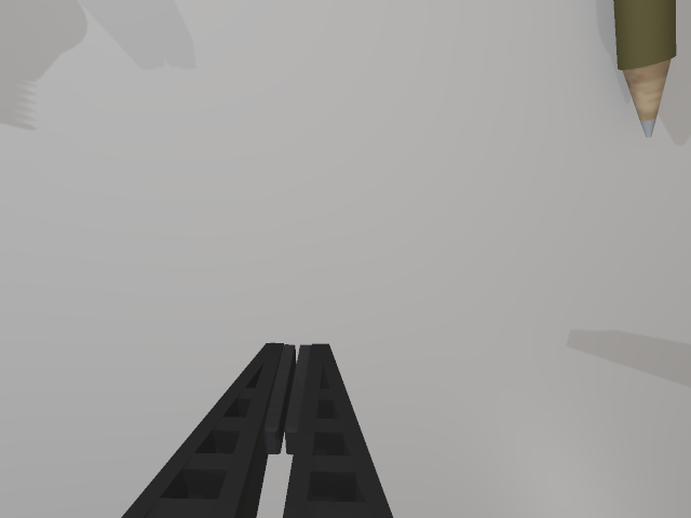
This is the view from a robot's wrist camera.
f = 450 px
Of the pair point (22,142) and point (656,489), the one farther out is point (656,489).
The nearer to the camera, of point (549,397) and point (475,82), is point (475,82).
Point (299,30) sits 3.9 inches from the camera.
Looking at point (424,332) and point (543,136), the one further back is point (424,332).
